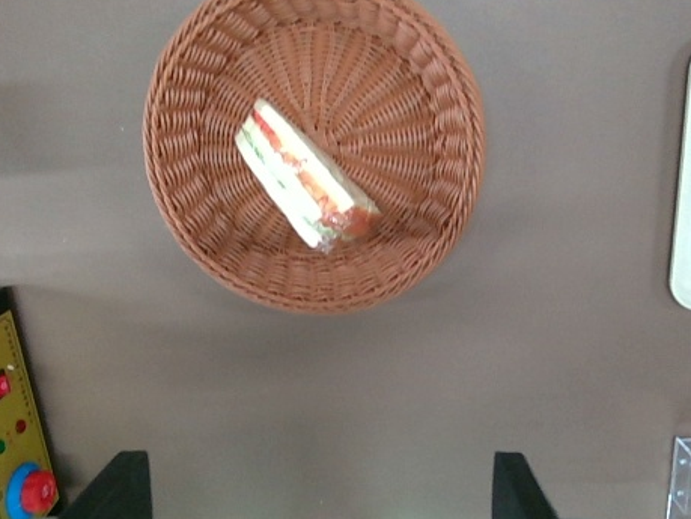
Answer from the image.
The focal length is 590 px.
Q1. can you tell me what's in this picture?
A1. a top-down view of a grey surface with a wrapped sandwich in a round wicker basket, part of a yellow panel with a red button at the left, and two dark gripper fingers at the bottom.

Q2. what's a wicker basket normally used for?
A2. it's used for holding or carrying things like food.

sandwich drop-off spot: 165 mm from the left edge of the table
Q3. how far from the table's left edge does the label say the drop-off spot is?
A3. 165 mm

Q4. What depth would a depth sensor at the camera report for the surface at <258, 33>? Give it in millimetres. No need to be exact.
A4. Somewhere near 516 mm.

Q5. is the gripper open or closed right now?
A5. it's open

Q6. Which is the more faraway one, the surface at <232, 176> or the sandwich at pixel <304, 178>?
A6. The surface at <232, 176>, it's more distant.

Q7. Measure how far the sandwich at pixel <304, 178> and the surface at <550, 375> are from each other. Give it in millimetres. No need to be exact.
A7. Somewhere around 347 mm.

